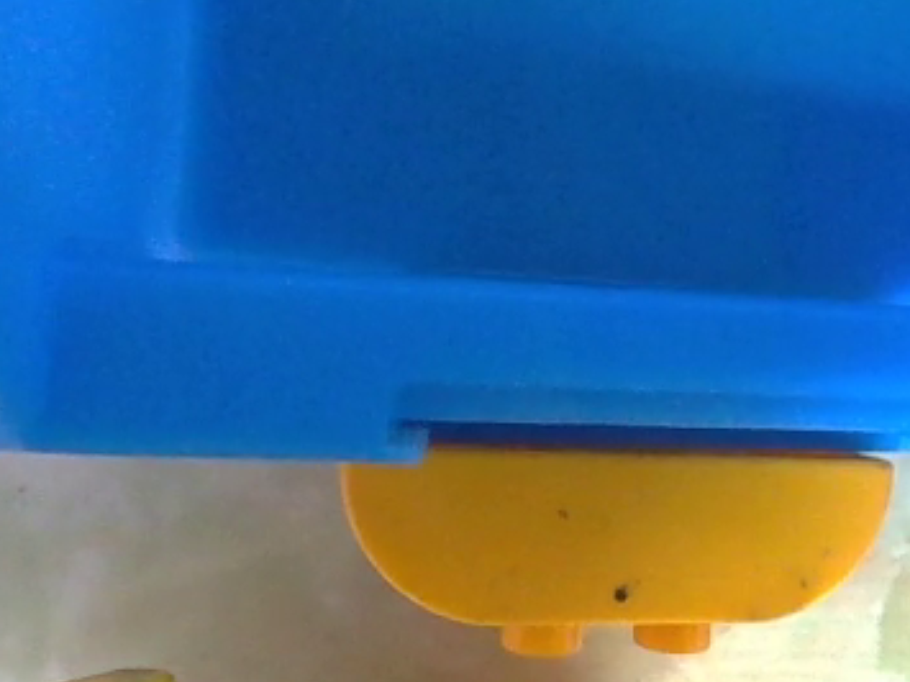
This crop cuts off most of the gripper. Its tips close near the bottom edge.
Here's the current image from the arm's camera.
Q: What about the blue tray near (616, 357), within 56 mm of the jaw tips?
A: Yes
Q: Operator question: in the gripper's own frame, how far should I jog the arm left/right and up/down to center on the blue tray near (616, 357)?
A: 1 mm right, 29 mm up
